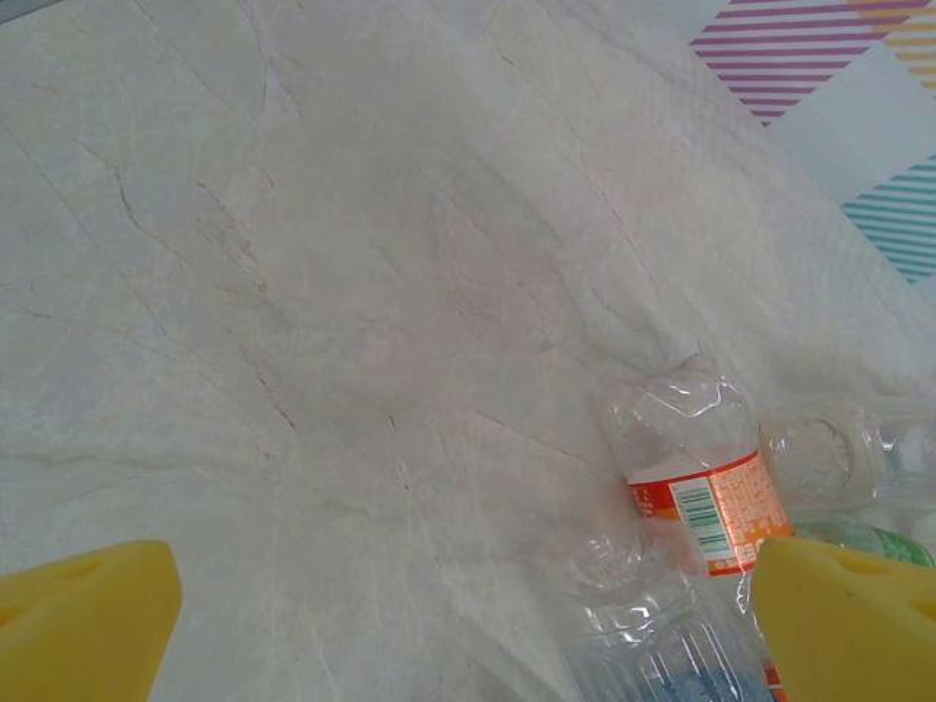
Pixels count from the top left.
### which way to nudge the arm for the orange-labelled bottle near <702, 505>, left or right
Right

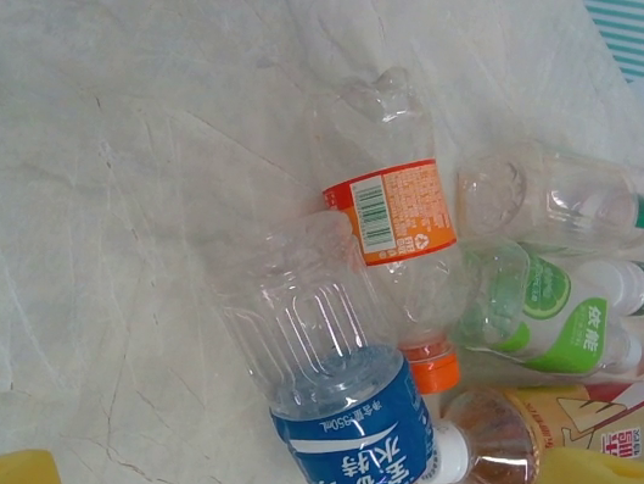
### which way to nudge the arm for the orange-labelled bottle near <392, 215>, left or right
Right

